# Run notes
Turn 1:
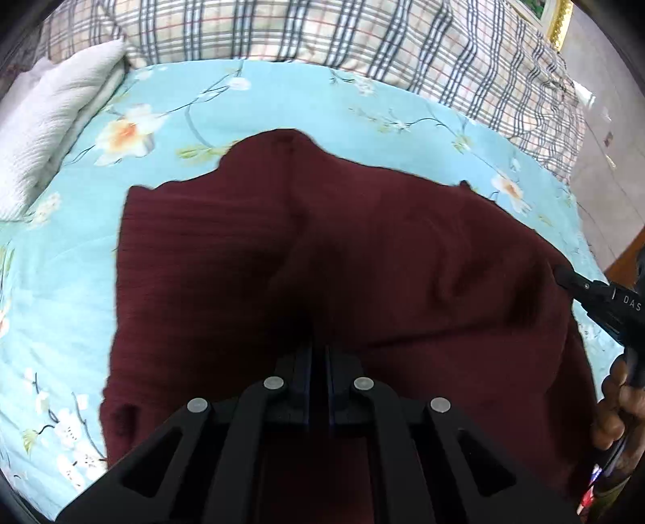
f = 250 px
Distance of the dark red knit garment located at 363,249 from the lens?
Around 15.0 centimetres.

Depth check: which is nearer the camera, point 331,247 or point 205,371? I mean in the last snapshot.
Looks like point 205,371.

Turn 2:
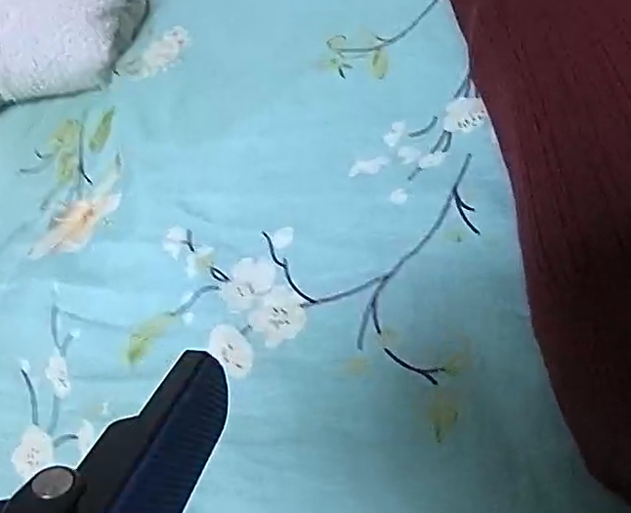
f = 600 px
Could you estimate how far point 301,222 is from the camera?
About 26.7 centimetres from the camera.

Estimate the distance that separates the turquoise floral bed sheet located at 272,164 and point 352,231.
~6.2 centimetres

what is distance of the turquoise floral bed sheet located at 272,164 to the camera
Close to 29.1 centimetres.

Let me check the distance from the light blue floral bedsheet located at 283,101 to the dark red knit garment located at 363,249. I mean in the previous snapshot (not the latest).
Somewhere around 23.7 centimetres.

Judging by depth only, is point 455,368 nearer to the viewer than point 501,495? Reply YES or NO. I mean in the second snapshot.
NO

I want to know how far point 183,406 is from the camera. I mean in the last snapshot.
The camera is 10.3 centimetres from point 183,406.

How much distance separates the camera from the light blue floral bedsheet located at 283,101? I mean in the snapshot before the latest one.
About 25.8 centimetres.

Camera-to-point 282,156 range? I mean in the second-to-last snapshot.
Estimated at 18.0 centimetres.

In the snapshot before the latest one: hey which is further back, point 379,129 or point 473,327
Point 379,129 is farther.

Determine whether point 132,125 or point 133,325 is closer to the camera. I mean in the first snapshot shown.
Point 133,325 sits closer.

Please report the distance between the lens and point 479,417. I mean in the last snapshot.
About 19.3 centimetres from the camera.

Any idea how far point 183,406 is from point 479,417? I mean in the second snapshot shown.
Estimated: 12.1 centimetres.

